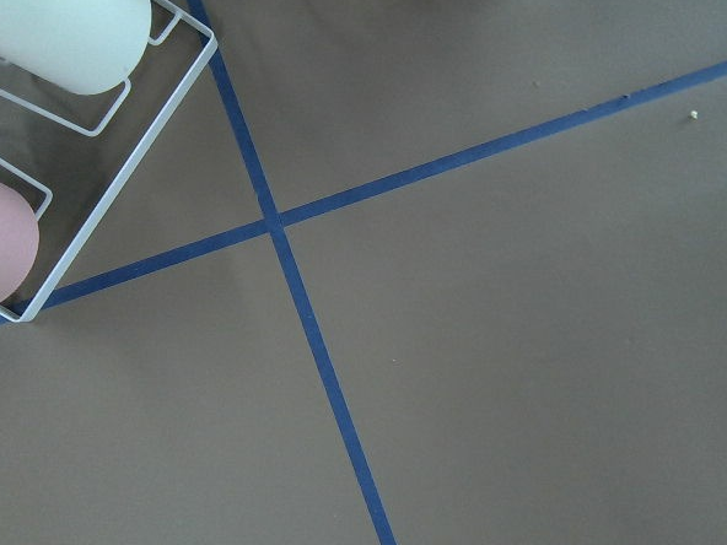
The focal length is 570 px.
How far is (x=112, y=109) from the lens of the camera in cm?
38.1

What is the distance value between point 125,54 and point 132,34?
10 millimetres

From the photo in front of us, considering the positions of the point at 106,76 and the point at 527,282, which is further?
the point at 527,282

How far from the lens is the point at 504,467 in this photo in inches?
15.23

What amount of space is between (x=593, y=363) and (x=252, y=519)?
255mm

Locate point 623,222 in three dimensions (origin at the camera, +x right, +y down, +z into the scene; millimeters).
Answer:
(184, -35, 402)

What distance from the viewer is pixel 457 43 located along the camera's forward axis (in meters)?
0.403

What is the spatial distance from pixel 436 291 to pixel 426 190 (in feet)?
0.229

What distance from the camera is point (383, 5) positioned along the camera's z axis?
1.315ft

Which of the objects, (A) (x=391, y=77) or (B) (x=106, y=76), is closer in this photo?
(B) (x=106, y=76)

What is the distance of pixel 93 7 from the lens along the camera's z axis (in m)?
0.268

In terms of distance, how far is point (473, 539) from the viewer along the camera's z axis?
0.383 metres

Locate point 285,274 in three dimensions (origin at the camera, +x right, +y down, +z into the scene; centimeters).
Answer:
(-5.3, 0.1, 38.6)

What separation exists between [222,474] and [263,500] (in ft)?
0.104

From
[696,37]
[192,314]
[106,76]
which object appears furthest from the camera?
[696,37]

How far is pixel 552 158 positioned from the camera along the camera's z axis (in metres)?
0.401

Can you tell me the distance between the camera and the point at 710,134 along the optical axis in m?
0.409

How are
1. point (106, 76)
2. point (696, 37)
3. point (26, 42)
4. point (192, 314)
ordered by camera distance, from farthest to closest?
point (696, 37)
point (192, 314)
point (106, 76)
point (26, 42)

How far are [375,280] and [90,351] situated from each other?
193 mm

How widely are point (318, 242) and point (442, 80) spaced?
14.3 centimetres

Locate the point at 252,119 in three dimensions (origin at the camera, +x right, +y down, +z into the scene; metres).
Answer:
(-0.075, -0.104, 0.391)

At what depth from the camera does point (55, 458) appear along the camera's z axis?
0.370 metres

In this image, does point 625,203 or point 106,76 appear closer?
point 106,76
